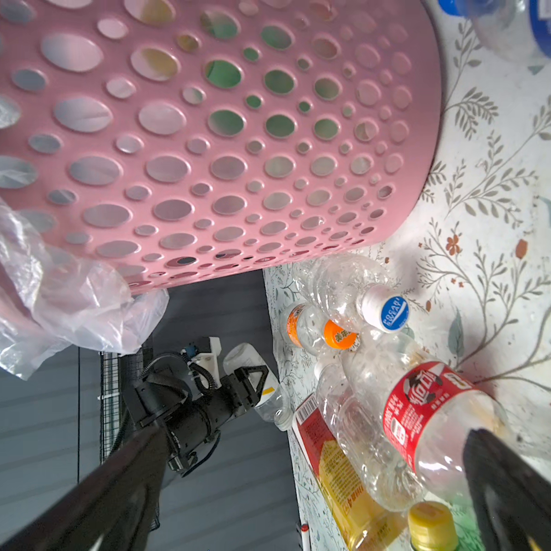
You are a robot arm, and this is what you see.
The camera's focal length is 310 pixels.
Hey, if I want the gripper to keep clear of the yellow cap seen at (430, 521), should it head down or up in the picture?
Up.
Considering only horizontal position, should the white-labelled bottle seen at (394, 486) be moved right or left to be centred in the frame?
Left.
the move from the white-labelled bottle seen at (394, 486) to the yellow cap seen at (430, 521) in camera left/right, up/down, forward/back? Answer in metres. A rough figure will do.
Right by 0.02 metres, down by 0.01 metres, back by 0.02 metres.
